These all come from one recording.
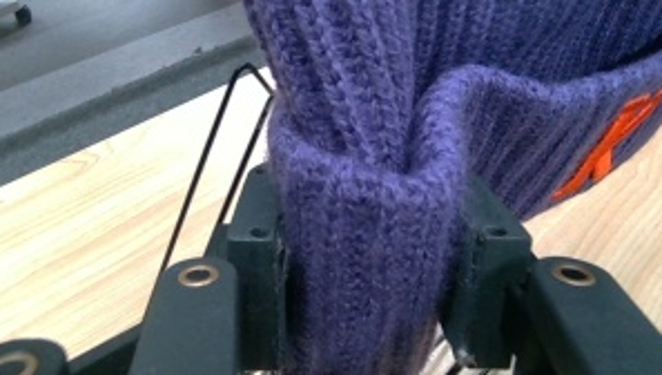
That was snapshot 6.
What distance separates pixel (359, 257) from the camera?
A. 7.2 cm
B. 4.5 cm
A
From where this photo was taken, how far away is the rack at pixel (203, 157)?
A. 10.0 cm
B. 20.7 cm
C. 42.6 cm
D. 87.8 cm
C
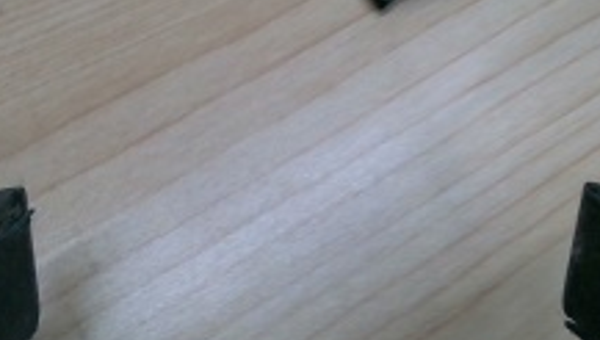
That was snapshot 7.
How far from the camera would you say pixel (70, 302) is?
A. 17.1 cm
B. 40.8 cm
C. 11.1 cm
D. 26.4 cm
C
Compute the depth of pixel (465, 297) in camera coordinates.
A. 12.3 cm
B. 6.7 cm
A
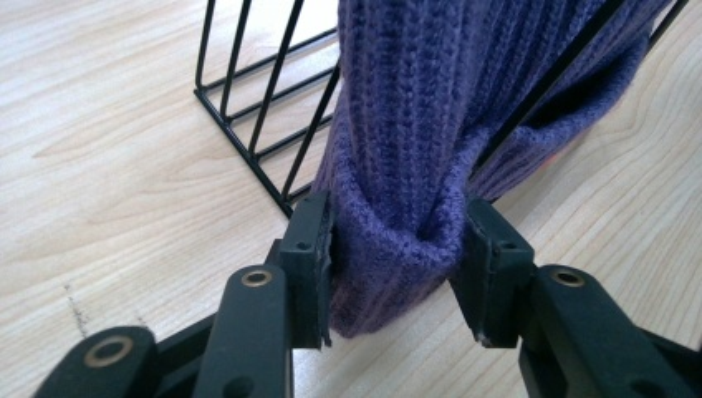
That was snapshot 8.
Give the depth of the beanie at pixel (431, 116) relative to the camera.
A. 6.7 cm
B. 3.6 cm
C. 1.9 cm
A
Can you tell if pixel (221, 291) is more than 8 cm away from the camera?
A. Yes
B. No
A
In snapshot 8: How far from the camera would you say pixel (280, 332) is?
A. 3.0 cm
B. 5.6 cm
B
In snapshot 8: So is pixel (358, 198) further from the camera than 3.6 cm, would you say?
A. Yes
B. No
A
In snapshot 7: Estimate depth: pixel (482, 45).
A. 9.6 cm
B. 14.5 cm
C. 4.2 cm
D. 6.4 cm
B
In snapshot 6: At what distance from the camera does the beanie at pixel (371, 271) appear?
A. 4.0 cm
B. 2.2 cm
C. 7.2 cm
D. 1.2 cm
C
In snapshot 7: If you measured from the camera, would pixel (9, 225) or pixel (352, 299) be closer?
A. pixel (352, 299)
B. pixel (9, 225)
B
